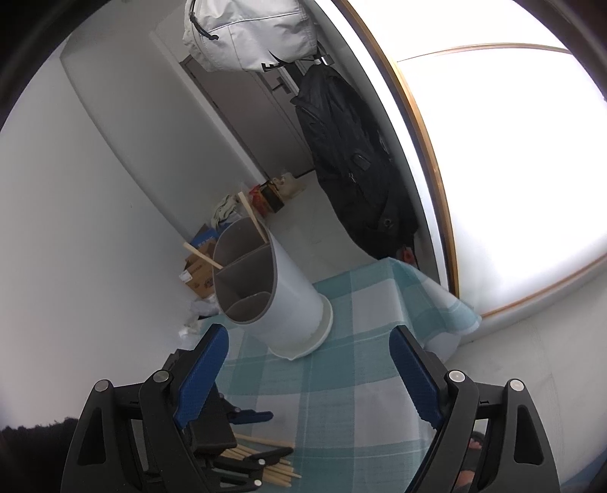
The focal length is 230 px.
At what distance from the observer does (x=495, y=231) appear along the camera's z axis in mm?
292

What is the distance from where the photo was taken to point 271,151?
2.357 metres

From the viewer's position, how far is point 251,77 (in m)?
1.760

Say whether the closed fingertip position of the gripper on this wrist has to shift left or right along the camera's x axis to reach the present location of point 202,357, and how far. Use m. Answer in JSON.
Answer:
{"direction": "left", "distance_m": 0.043}

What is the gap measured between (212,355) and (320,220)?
1438 millimetres

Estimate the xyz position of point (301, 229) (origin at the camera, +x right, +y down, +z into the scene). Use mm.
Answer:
(-61, -229, 1544)

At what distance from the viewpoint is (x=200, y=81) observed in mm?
1766

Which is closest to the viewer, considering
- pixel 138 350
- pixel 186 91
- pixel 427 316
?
pixel 427 316

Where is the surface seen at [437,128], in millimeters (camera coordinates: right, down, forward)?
(151, -160, 212)

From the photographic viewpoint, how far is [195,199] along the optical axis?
5.207ft

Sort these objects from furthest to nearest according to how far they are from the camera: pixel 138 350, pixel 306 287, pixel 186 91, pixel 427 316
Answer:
pixel 186 91, pixel 138 350, pixel 427 316, pixel 306 287

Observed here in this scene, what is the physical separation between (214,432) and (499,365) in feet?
2.176

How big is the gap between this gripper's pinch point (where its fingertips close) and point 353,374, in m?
0.160

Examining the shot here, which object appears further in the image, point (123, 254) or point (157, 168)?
point (157, 168)

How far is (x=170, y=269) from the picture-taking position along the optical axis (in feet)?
4.008

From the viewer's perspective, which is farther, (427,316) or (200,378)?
(427,316)

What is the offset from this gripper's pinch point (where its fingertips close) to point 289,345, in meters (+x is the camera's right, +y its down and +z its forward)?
(-0.028, 0.069, 0.160)

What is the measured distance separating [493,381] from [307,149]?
248.9 centimetres

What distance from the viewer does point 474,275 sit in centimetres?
36.0

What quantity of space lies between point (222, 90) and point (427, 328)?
2.719m

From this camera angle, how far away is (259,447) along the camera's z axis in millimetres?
226

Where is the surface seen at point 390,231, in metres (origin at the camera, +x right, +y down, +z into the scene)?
(0.162, -0.065, 0.448)

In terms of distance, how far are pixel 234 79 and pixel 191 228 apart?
5.544ft

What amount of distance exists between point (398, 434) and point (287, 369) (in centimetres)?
18.0

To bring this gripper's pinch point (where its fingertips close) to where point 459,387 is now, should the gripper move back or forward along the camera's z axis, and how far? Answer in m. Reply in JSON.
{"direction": "back", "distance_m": 0.070}

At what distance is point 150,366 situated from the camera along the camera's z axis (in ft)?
2.959

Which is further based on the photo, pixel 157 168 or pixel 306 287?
pixel 157 168
